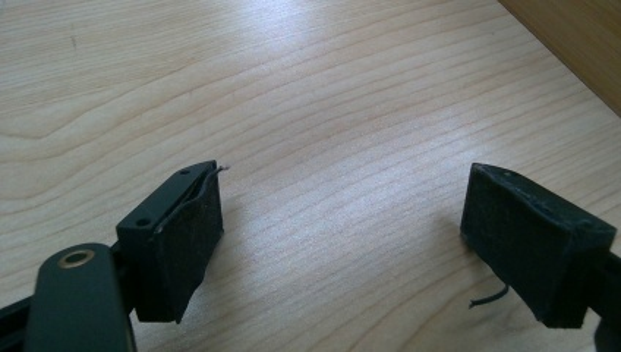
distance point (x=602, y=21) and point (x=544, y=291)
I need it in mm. Close to 121 millimeters.
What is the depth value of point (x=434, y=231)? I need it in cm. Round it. The camera is 11 centimeters from point (x=434, y=231).
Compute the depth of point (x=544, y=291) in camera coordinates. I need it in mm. 66 millimeters, roughly.
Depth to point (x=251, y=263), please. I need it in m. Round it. The depth is 0.10 meters.
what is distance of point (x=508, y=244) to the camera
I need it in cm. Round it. 7 centimeters, roughly.
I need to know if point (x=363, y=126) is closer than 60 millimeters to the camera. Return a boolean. false
